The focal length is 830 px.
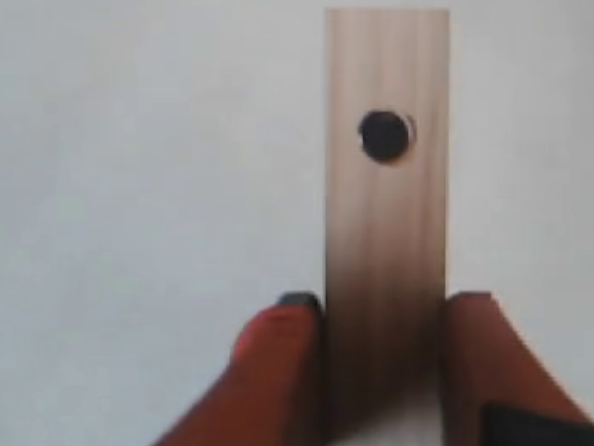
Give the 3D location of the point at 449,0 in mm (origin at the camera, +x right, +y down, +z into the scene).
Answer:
(40, -58, 212)

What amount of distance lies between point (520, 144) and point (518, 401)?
5.37 inches

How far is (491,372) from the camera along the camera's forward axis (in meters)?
0.09

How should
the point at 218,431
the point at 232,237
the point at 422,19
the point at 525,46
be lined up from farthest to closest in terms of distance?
the point at 232,237 → the point at 525,46 → the point at 422,19 → the point at 218,431

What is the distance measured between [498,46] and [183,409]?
12.8 cm

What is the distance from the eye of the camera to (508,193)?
211 millimetres

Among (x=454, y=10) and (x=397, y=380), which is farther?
(x=454, y=10)

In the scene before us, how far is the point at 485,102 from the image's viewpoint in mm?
212

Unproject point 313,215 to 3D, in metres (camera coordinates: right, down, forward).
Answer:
(0.004, -0.002, 0.224)

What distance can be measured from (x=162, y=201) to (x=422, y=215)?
0.450ft

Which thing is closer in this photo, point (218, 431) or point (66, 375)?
point (218, 431)

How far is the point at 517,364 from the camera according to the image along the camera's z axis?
3.65 inches

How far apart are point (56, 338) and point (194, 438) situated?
0.560ft

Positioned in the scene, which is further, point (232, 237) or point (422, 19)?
point (232, 237)

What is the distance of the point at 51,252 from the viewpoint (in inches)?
9.40

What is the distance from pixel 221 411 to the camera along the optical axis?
3.33 inches

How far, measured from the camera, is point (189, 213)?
0.759 ft

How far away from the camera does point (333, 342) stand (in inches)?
4.13

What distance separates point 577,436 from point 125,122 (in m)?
0.18

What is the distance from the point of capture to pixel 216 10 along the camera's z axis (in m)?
0.23

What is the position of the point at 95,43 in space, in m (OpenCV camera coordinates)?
(-0.056, -0.050, 0.236)

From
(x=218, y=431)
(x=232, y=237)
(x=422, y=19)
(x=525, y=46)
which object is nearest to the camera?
(x=218, y=431)

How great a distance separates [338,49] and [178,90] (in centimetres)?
13.4
